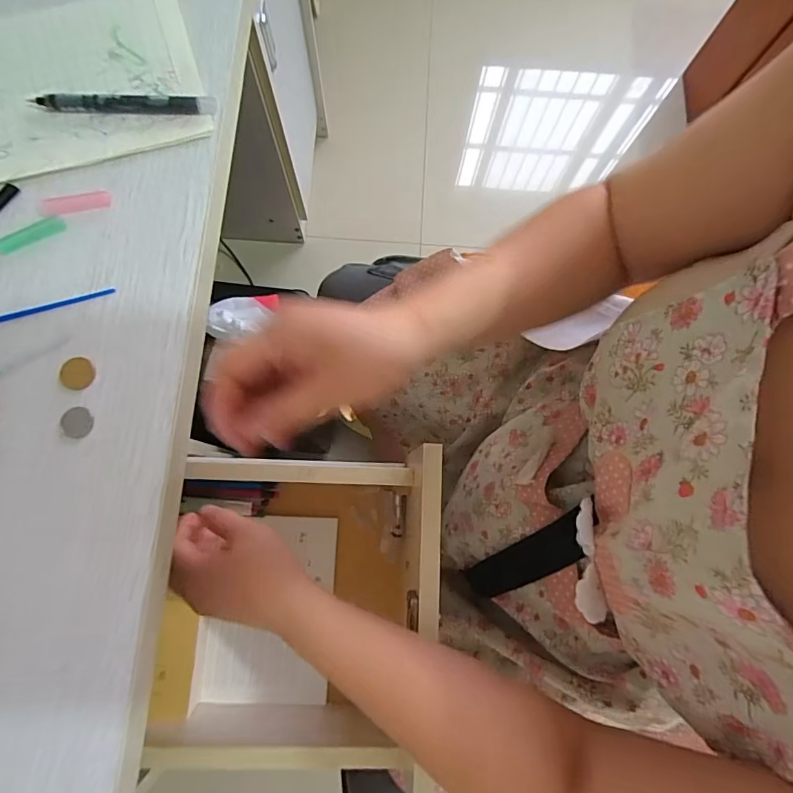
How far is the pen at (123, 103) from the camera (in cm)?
31.9
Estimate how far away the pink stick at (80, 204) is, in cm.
30.5
